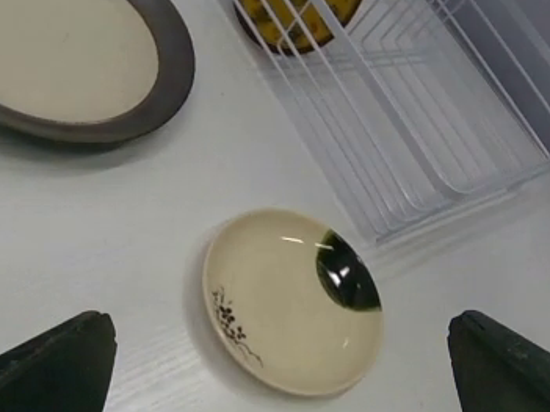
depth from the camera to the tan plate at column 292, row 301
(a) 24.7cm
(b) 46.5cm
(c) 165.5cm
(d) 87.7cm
b
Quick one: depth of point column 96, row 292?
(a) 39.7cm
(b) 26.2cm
a
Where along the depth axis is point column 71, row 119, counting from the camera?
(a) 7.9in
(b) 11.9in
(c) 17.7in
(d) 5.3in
c
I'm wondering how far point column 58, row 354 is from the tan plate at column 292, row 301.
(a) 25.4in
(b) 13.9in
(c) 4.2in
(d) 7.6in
b
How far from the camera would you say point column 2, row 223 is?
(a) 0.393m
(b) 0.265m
a
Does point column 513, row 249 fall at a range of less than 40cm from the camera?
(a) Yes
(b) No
b
